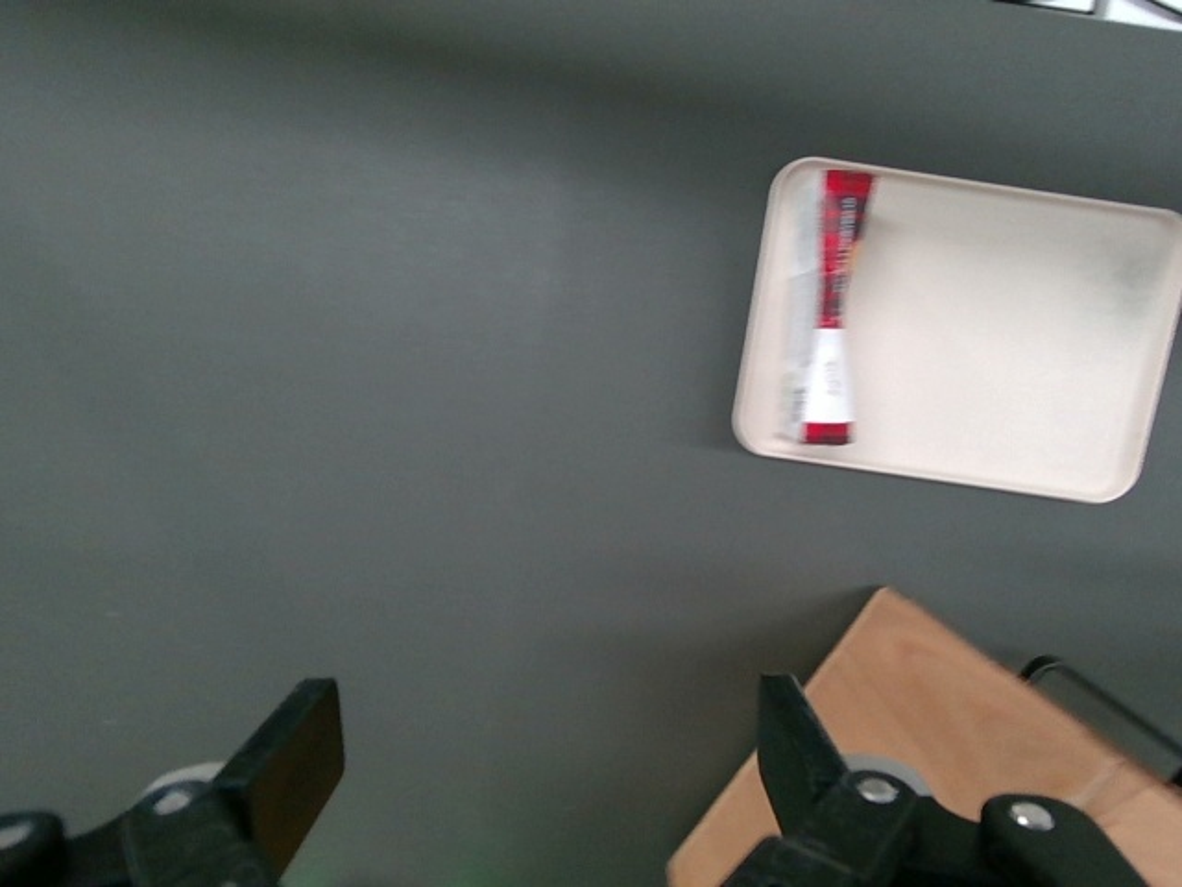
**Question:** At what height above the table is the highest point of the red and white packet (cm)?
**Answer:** 10.7 centimeters

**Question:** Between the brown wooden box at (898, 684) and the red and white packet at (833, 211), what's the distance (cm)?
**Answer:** 37.5 centimeters

